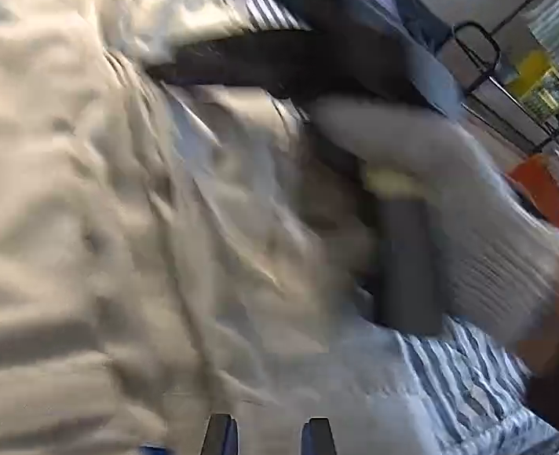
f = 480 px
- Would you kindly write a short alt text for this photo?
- A motion-blurred close view of crumpled beige cloth with an arm and a dark object over it.
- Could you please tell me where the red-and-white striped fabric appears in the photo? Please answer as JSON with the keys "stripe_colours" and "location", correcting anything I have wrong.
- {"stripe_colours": "dark blue and white, not red and white", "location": "at the lower right, with a little more at the top"}
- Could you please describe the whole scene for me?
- The view is filled mostly by rumpled beige cloth, with blue-and-white striped fabric showing at the lower right and the top. A blurred arm in a pale sleeve or glove reaches in from the right, near a dark object that is hard to identify. Two dark tips stick up at the bottom edge, and there are metal bars and some yellow and orange items in the upper right background.
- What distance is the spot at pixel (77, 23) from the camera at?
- Roughly 0.263m from the viewpoint.
